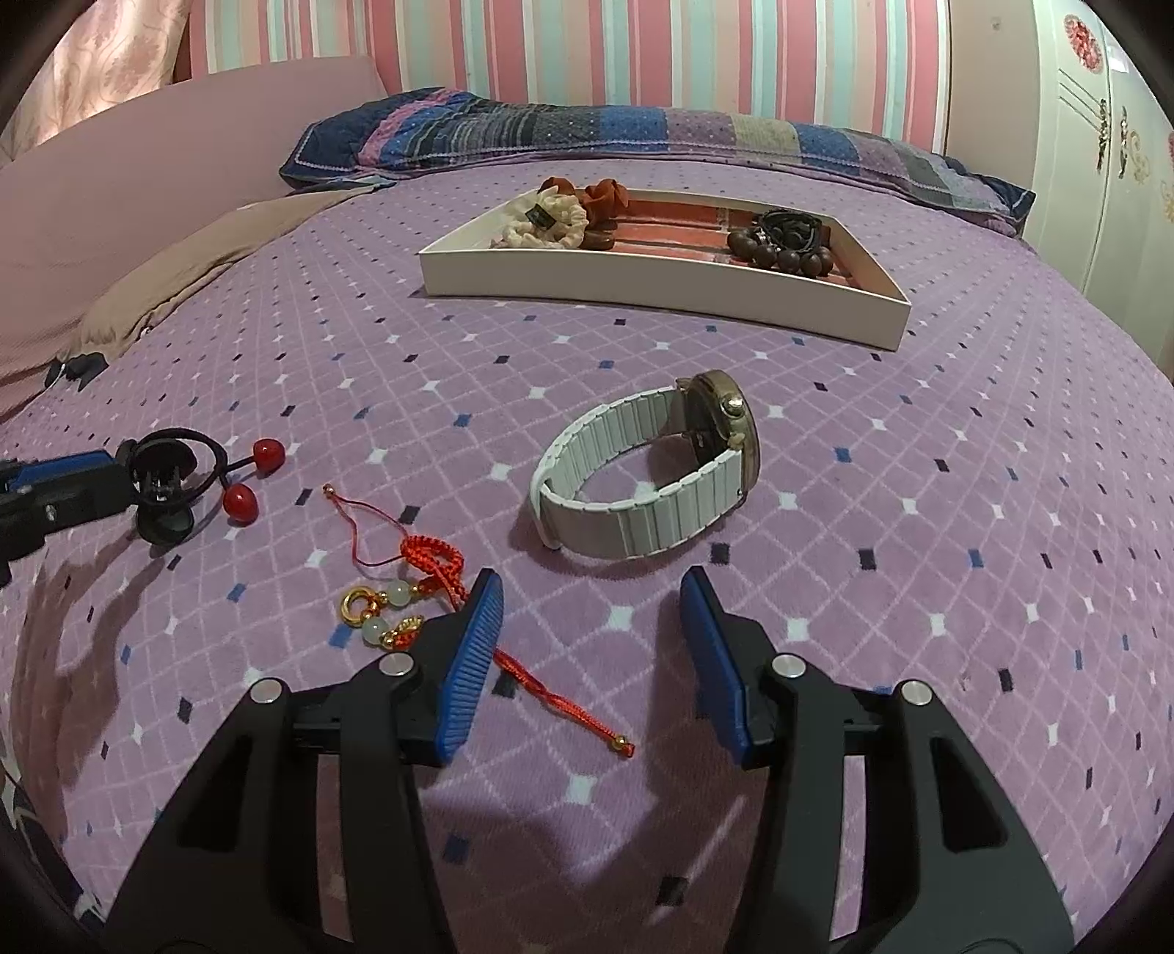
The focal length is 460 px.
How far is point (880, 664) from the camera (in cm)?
10.3
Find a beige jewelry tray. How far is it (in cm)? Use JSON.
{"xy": [858, 303], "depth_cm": 22.1}
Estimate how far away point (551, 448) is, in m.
0.146
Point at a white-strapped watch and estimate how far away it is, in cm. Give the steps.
Position in the image: (706, 409)
Edge pixels: (533, 512), (756, 435)
Size in pixels = sqrt((756 - 533)^2 + (512 - 435)^2) = 236 px
Actual size ≈ 7.1 cm
Depth = focal length * actual size / size in pixels = 460 * 7.1 / 236 = 13.8 cm
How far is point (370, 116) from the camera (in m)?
0.976
